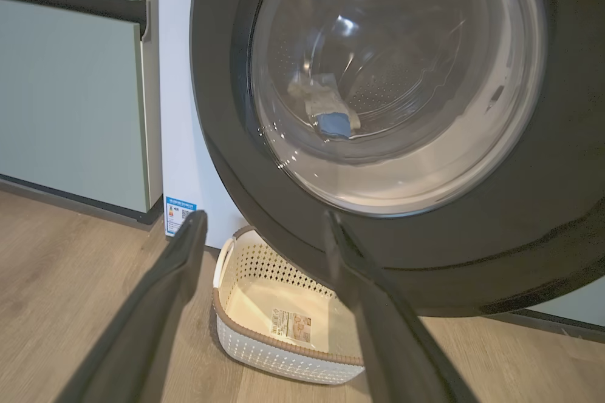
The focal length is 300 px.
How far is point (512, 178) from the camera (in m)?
0.241
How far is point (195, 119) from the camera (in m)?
0.495
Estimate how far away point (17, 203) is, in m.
0.740
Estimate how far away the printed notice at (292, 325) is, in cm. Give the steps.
True span ≈ 7.6 cm
Endpoints: (272, 320), (310, 330)
Span in pixels = √((310 − 272)² + (330 − 320)²) = 39 px
Depth = focal length × true span / span in pixels = 300 × 7.6 / 39 = 58.5 cm
